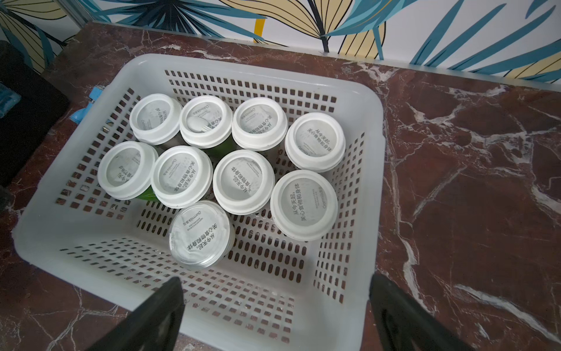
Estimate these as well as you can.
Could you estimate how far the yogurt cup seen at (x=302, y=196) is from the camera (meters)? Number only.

0.22

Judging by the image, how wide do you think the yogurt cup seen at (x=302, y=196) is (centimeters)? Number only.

7

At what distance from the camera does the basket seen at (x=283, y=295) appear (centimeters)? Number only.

23

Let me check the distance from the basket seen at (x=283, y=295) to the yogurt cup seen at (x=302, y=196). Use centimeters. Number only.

11

